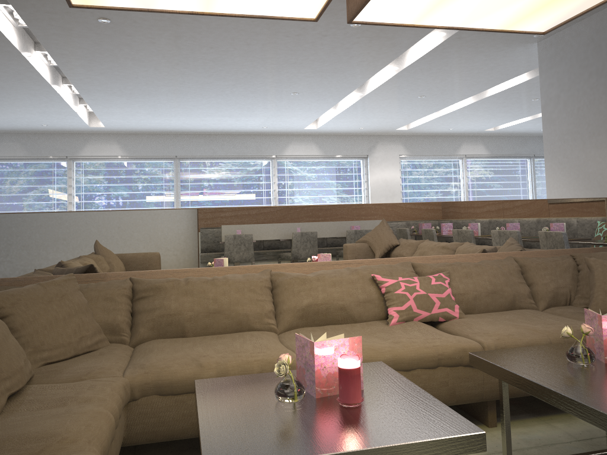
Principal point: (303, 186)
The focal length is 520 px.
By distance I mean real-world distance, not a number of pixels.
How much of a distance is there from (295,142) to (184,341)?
7.47m

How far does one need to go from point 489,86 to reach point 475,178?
14.2 ft

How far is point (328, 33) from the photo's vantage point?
445cm

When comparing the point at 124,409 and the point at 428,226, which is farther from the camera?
the point at 428,226

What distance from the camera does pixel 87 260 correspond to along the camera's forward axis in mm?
2686

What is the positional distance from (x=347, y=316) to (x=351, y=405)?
1.17 m

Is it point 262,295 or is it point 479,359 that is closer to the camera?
point 479,359

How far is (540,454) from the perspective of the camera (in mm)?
2007

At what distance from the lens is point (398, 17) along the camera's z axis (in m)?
2.58

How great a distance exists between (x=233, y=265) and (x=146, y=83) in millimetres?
3642

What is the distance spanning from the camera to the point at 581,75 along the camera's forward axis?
4.35 m

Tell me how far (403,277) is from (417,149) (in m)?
7.79

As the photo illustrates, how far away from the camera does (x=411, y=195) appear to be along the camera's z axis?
10292mm

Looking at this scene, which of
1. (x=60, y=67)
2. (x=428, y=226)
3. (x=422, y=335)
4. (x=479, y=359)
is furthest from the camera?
(x=60, y=67)

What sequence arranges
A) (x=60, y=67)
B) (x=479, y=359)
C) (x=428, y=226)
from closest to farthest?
(x=479, y=359), (x=428, y=226), (x=60, y=67)

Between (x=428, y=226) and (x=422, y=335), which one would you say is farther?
(x=428, y=226)

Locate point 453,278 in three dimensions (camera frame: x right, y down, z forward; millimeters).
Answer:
(804, 497, 2815)

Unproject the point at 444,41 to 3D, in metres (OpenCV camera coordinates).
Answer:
(1.28, -1.31, 4.76)

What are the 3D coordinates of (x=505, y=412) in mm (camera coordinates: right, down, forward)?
(719, 806, 1866)

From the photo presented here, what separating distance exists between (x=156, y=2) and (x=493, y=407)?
2308 millimetres

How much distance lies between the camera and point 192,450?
84.2 inches

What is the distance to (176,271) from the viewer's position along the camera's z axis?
109 inches

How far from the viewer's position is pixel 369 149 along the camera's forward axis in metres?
9.98
